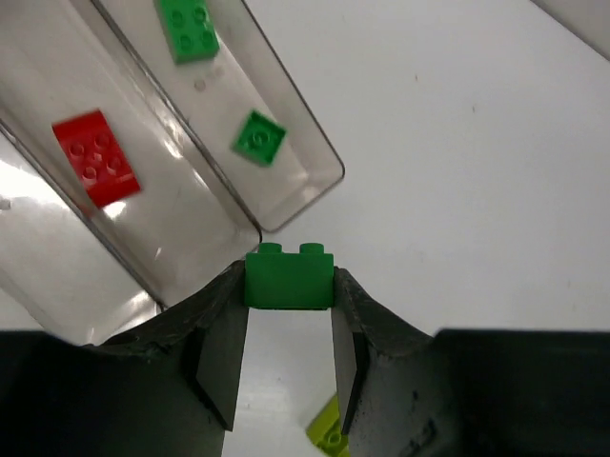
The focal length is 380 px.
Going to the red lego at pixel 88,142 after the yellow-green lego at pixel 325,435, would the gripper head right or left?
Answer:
left
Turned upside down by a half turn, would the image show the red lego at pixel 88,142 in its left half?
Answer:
no
